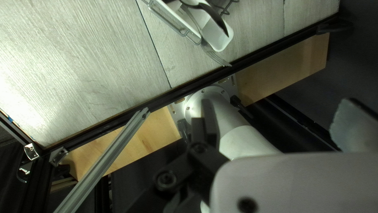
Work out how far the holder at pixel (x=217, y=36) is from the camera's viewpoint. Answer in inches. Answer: about 13.2 inches
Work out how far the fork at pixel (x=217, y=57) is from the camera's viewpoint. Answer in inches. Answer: about 19.2 inches
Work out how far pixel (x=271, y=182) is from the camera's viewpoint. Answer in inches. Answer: about 2.9 inches
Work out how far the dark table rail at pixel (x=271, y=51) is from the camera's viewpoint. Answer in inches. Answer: about 20.3 inches
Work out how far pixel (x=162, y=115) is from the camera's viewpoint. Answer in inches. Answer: about 20.6 inches
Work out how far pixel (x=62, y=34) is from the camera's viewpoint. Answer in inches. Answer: about 14.3 inches
